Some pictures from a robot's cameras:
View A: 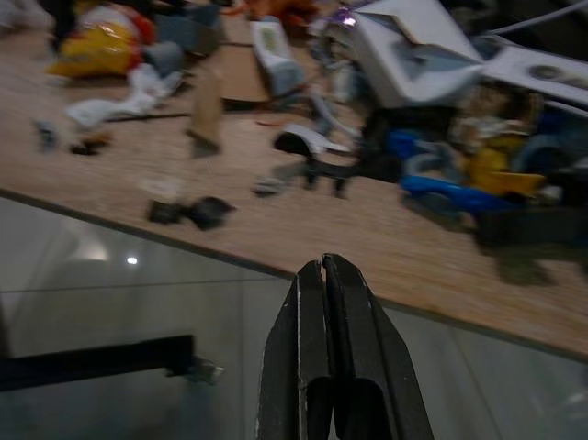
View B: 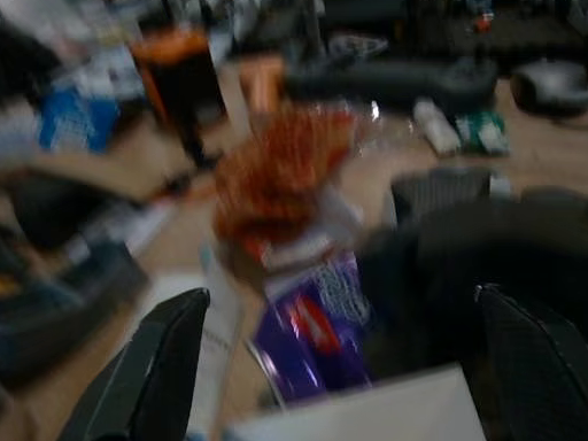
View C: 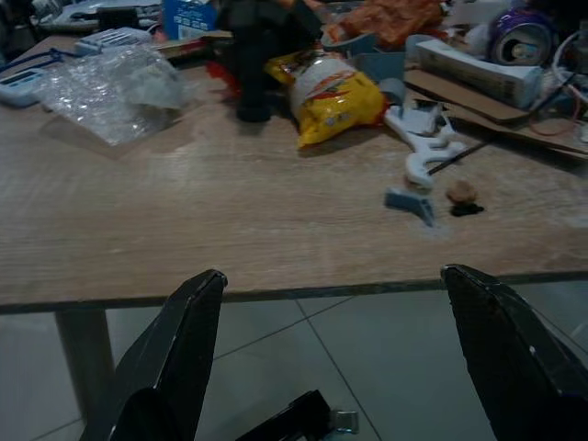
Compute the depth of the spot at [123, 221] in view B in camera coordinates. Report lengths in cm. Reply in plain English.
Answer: Measured from the camera, the spot at [123, 221] in view B is 36 cm away.
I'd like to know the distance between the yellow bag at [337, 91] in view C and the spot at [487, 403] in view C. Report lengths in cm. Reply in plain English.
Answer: The direct distance between the yellow bag at [337, 91] in view C and the spot at [487, 403] in view C works out to 27 cm.
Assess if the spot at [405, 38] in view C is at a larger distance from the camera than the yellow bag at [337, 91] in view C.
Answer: yes
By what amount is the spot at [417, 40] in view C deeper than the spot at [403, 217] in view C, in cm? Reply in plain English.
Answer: The camera's distance to the spot at [417, 40] in view C is greater than its distance to the spot at [403, 217] in view C by 20 cm.
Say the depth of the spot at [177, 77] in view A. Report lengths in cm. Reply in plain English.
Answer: In camera coordinates, the spot at [177, 77] in view A has a depth of 36 cm.
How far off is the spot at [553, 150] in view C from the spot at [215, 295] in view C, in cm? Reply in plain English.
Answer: The straight-line distance between the spot at [215, 295] in view C and the spot at [553, 150] in view C is 32 cm.
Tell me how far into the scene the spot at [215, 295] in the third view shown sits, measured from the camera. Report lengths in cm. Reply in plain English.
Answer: In camera coordinates, the spot at [215, 295] in the third view shown has a depth of 10 cm.
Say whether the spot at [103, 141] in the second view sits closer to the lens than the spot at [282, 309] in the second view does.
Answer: no
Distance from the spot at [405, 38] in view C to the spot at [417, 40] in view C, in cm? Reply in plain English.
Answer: The spot at [417, 40] in view C and the spot at [405, 38] in view C sit about 3 cm from each other.
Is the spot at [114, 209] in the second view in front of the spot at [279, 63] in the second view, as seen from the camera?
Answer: yes
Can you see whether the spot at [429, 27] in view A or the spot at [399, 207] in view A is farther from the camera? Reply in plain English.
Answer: Between the spot at [429, 27] in view A and the spot at [399, 207] in view A, the more distant from the lens is the spot at [429, 27] in view A.
